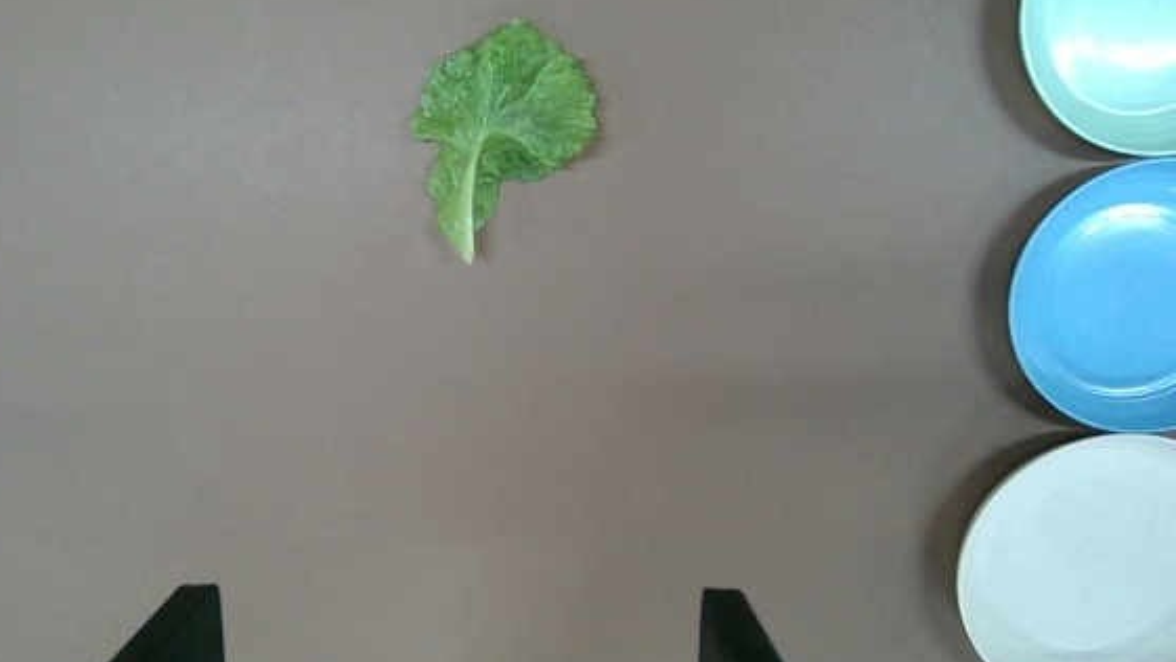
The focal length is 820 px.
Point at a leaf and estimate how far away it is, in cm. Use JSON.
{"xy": [508, 103], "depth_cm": 58.2}
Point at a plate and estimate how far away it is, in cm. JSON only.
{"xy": [1065, 568], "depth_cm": 62.3}
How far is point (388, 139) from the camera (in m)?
0.607
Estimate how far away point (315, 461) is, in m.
0.654
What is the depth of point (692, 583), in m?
0.652
